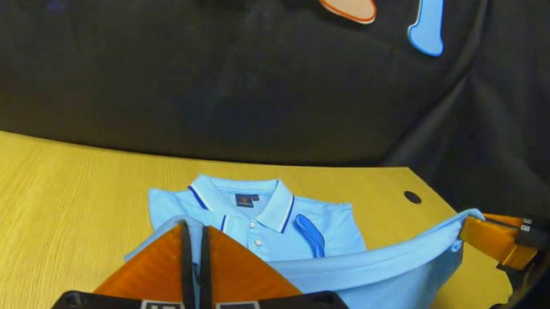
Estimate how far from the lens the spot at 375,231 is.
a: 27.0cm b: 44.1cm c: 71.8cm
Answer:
b
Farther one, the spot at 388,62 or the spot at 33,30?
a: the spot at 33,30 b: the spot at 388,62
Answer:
b
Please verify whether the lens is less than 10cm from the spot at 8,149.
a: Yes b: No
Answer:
b
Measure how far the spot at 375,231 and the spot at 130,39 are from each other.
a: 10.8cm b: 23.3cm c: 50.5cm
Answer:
c
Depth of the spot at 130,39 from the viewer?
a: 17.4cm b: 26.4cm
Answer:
b
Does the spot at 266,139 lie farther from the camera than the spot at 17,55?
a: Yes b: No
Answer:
a
